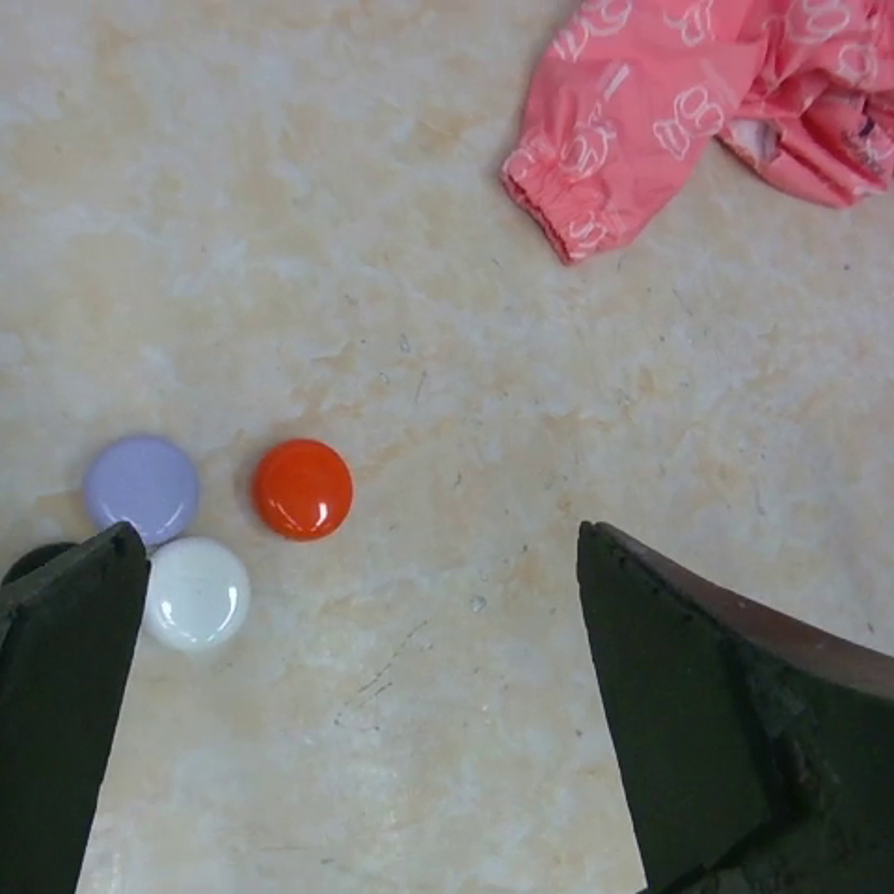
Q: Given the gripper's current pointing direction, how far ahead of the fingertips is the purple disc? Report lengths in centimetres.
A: Around 10.7 centimetres.
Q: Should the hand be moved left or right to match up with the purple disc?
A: Left.
